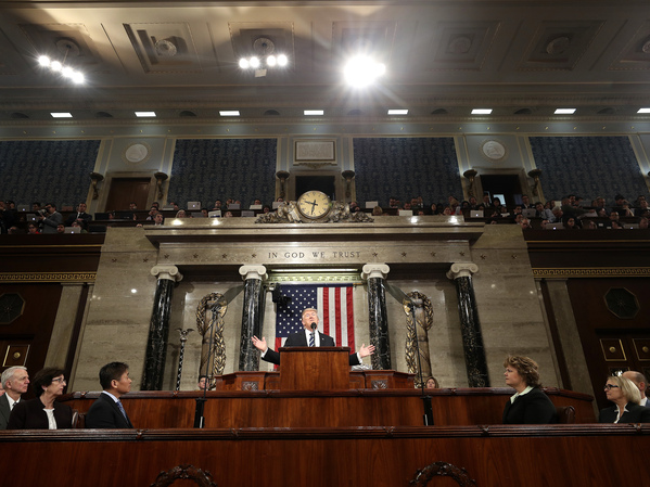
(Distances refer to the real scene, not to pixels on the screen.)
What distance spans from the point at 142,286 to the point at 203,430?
6467 millimetres

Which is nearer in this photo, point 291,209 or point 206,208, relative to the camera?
point 291,209

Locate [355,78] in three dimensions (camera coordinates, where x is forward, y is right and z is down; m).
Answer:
(12.83, 0.84, -4.55)

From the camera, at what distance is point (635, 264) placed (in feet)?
29.2

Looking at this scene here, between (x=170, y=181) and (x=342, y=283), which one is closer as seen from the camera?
(x=342, y=283)

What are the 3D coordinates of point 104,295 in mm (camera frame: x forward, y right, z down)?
(8214, -3893, 920)

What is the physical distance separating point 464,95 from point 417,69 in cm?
174

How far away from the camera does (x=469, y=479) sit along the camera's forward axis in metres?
2.30

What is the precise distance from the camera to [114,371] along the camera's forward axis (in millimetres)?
3565

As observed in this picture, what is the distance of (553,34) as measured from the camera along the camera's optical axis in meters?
11.9

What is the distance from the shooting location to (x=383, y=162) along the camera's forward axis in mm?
13275

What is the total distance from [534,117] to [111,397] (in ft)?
46.1

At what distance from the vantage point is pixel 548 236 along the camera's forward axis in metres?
8.96

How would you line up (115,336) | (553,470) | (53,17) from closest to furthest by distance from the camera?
(553,470)
(115,336)
(53,17)

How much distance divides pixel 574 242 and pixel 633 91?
24.2 feet

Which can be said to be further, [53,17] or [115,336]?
[53,17]

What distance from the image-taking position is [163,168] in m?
13.2

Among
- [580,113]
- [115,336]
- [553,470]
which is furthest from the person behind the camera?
[580,113]

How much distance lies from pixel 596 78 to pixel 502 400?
1230 cm

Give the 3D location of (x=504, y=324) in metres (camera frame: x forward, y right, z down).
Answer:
(7.97, 3.07, 1.39)

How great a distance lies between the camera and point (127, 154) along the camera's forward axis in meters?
13.5

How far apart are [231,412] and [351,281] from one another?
4706 mm

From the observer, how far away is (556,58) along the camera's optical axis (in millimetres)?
12531
